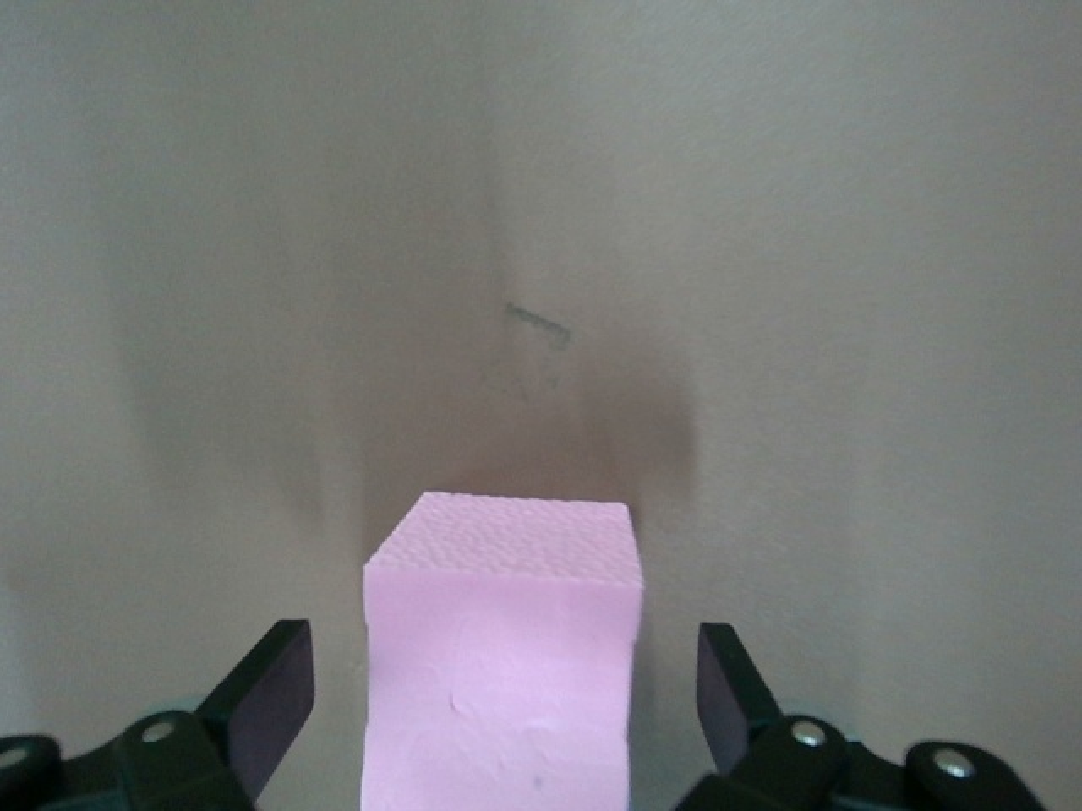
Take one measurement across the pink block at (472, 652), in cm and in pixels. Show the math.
True size ≈ 5.5 cm
Edge pixels: (368, 651), (630, 654)
Size in the image = √((630 - 368)² + (654 - 651)²) = 262 px
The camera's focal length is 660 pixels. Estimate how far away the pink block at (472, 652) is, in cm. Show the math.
Depth = focal length · true size / size in the image = 660 · 5.5 / 262 = 13.9 cm
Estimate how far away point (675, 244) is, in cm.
18.1
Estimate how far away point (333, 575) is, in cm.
20.0
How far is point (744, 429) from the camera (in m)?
0.19
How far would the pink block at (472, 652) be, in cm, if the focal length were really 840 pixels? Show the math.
Depth = focal length · true size / size in the image = 840 · 5.5 / 262 = 17.6 cm
